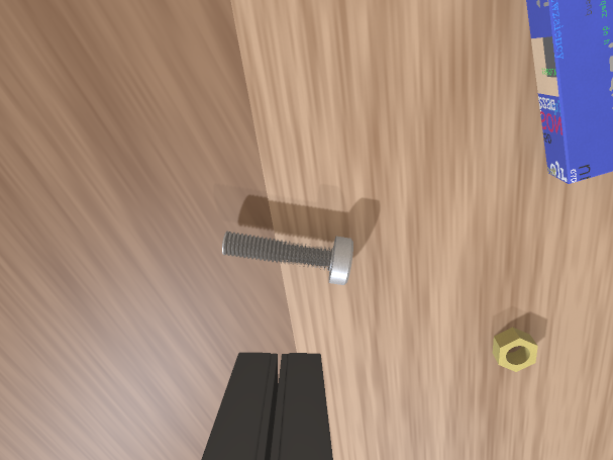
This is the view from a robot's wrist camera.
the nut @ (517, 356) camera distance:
8.8 inches.
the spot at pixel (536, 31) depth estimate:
6.5 inches.
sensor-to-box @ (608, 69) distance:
6.1 inches.
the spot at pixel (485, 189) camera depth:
7.7 inches.
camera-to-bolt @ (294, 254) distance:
7.8 inches.
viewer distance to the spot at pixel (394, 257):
8.4 inches.
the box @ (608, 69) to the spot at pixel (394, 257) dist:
4.5 inches.
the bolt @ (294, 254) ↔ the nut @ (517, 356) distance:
5.4 inches.
